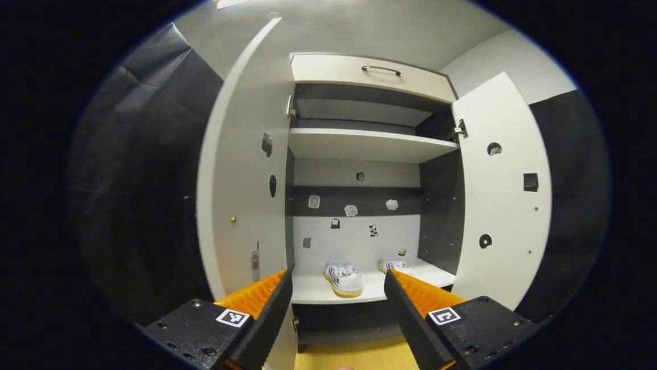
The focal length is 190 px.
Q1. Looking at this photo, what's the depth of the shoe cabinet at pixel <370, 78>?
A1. 16.4 in

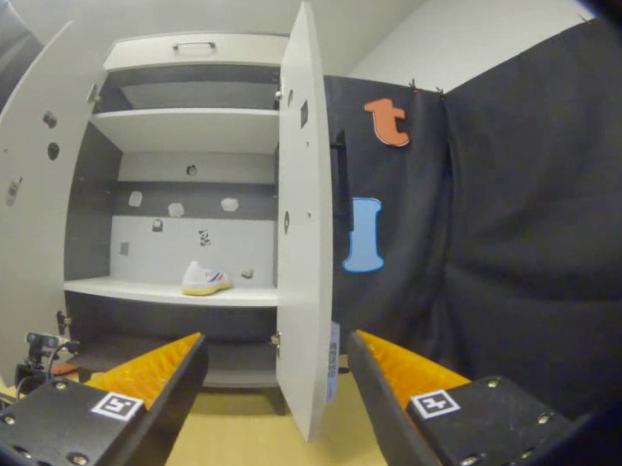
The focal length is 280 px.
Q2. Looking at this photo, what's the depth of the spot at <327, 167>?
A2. 12.0 in

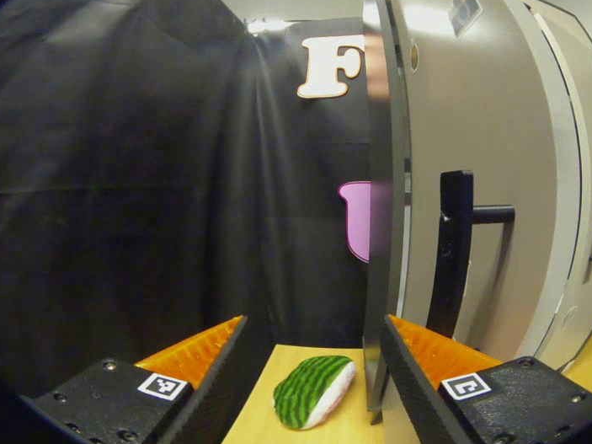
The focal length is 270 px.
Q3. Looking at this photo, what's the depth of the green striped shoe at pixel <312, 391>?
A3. 18.4 in

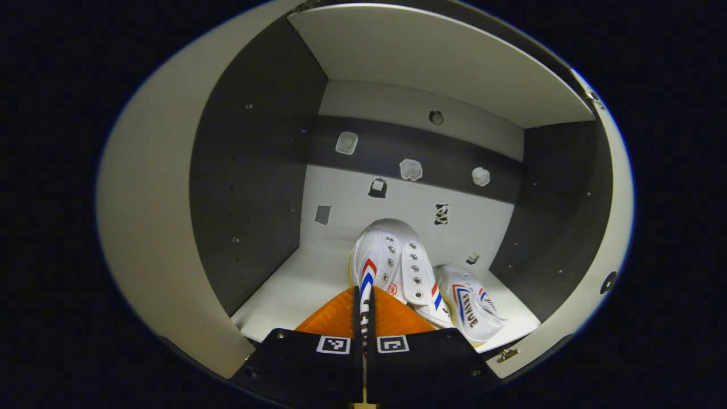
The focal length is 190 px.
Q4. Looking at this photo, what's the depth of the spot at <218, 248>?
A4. 5.1 in

